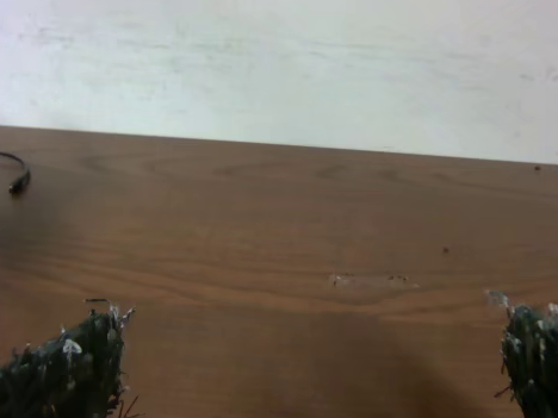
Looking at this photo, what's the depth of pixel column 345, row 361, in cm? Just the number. 28.4
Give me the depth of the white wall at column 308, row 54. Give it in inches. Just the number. 21.5
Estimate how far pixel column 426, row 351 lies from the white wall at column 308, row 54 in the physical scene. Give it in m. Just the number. 0.424
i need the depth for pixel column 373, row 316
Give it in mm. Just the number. 320
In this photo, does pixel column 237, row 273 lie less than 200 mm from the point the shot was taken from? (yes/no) No
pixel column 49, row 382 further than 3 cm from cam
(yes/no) Yes
